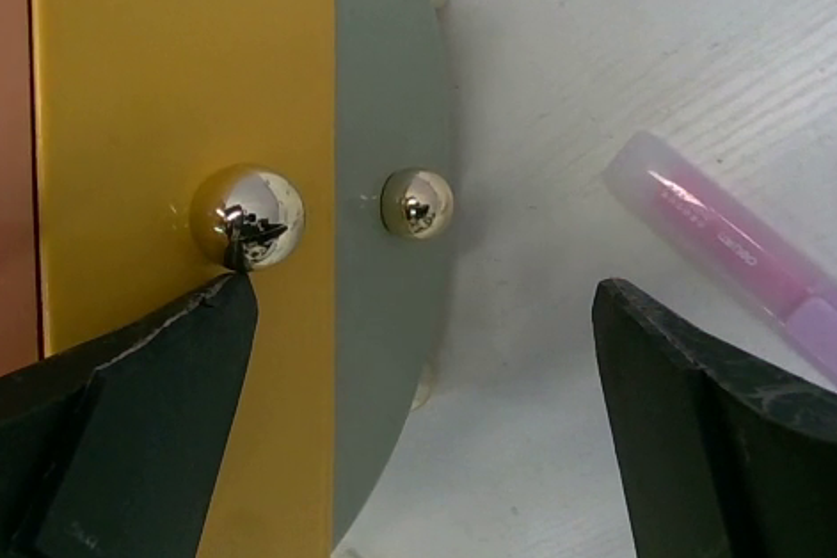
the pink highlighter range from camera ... 204 millimeters
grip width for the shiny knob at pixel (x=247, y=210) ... 23 millimeters
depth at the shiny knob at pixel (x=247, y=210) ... 140 millimeters
